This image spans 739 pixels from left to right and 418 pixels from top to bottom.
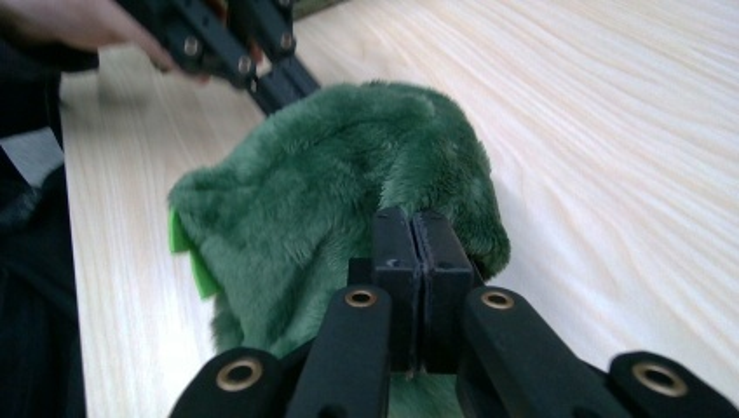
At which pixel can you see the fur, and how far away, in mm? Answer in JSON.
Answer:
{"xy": [323, 183], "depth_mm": 140}

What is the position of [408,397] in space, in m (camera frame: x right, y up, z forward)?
(0.010, -0.046, 0.091)

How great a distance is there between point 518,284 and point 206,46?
18.4 centimetres

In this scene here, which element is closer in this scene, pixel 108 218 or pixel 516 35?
pixel 108 218

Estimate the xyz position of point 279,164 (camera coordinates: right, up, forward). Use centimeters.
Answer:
(-3.4, 1.7, 14.4)

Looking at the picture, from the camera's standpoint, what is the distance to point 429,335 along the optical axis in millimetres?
78

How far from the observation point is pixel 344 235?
12.0 cm

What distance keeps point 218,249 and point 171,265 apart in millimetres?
105

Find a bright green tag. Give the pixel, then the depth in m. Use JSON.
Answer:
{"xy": [178, 235], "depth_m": 0.139}

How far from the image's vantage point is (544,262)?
188 mm

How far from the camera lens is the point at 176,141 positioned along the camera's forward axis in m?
0.278

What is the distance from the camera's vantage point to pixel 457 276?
7.6 centimetres

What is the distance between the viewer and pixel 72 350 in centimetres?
28.7

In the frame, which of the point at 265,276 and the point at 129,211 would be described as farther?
the point at 129,211

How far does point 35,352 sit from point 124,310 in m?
0.146

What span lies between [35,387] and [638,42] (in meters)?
0.497

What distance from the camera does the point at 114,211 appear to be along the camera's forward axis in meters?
0.247

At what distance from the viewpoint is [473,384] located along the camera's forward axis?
2.68 inches

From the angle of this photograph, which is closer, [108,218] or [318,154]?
[318,154]
